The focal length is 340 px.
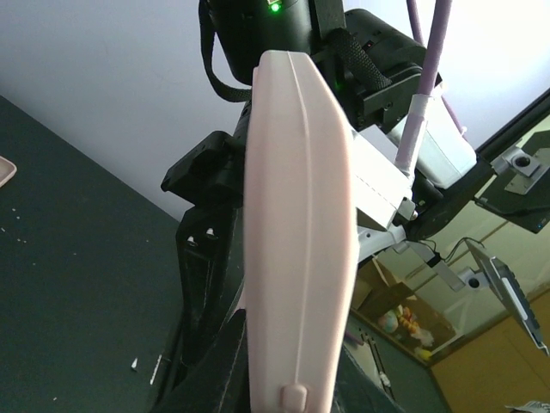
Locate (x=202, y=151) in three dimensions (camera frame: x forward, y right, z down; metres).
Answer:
(0.165, -0.036, -0.028)

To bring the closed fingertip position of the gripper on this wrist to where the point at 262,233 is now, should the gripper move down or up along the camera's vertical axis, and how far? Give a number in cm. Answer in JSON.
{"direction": "up", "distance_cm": 2.9}

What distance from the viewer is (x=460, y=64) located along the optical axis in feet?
2.155

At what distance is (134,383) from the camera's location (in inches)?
15.76

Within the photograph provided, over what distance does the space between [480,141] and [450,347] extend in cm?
331.1

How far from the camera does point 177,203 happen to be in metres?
0.757

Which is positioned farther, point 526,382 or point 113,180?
point 526,382

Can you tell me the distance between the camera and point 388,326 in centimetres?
325.0

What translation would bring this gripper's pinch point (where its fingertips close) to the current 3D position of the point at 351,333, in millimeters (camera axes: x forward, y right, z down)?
(821, 204, 305)

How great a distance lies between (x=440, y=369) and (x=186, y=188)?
12.875 ft

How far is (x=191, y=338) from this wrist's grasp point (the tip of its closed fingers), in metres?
0.083

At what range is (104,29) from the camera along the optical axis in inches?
23.87

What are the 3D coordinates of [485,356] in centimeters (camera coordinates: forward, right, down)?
(306.8, 192.3, 135.5)

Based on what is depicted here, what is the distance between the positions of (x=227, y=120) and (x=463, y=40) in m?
0.481

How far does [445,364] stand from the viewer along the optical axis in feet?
10.898

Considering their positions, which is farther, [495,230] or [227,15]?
[495,230]

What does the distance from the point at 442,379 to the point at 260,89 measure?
3.956 meters

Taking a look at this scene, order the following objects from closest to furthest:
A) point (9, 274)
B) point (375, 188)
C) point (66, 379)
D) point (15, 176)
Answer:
point (375, 188) → point (66, 379) → point (9, 274) → point (15, 176)

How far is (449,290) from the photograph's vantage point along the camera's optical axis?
3.096 meters

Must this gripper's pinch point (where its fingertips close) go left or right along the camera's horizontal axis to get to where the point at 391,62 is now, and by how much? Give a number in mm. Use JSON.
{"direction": "right", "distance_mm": 74}

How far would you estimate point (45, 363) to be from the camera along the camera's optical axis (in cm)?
34.7

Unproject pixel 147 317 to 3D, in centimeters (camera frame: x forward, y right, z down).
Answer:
(48.2, -18.4, 15.5)

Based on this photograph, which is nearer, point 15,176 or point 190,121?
point 15,176

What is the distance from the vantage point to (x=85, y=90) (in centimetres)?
65.1

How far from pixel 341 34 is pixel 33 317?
417mm

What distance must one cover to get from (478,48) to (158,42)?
609 millimetres

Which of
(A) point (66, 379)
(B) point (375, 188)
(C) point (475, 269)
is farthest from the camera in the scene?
(C) point (475, 269)
